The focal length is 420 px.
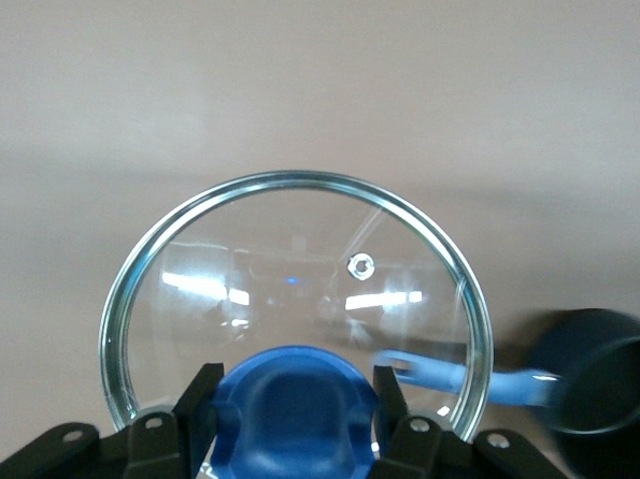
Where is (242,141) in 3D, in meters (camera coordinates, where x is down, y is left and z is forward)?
(-0.101, 0.079, 0.430)

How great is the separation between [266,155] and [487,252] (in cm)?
25.4

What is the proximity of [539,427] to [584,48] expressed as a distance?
16.04 inches

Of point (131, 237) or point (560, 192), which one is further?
point (131, 237)

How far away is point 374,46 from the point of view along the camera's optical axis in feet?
1.326

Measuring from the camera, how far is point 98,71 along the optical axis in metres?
0.423

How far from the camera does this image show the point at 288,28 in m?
0.405

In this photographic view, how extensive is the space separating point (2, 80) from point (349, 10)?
360 mm

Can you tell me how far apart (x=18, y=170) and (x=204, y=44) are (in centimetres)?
24.4

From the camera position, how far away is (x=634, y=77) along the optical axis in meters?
0.397

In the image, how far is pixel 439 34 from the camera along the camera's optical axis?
39.9 cm

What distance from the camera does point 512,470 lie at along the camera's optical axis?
0.093 m

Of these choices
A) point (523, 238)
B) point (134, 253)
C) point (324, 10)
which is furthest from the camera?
point (523, 238)

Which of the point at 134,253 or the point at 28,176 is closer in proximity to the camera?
the point at 134,253

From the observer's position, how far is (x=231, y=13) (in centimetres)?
40.5

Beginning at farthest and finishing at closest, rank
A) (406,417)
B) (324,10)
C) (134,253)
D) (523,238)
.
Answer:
(523,238) → (324,10) → (134,253) → (406,417)

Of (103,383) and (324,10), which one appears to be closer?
(103,383)

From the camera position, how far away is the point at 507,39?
1.300 ft

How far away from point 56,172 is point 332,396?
439mm

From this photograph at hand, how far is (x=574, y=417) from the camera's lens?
0.445 m

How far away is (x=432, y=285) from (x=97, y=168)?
0.372 metres

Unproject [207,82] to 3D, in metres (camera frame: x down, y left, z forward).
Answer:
(-0.158, 0.113, 0.420)

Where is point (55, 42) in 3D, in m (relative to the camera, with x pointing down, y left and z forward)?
(-0.198, 0.266, 0.420)
